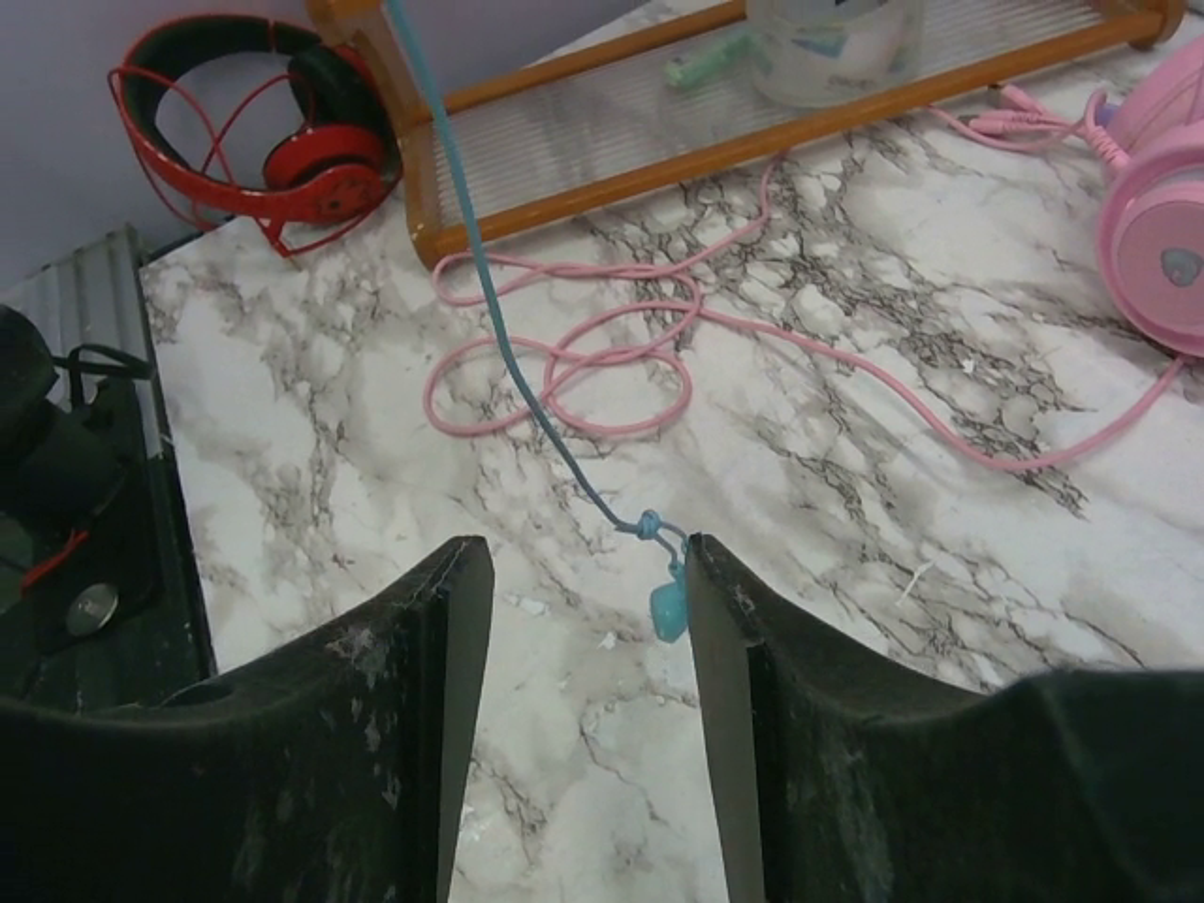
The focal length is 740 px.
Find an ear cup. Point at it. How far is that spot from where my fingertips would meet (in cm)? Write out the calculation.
Where the fingertips would meet: at (578, 553), depth ~ 14.9 cm
Ear cup: at (1152, 221), depth ~ 30.5 cm
Forward = object depth - fingertip depth = 30.5 - 14.9 = 15.6 cm
Right of the fingertips ~ 23.4 cm
Down from the fingertips ~ -11.8 cm
Distance = sqrt(forward**2 + right**2 + down**2) = sqrt(15.6**2 + 23.4**2 + (-11.8)**2) = 30.5 cm
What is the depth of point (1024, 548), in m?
0.31
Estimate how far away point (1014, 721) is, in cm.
3.3
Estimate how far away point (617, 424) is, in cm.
39.6
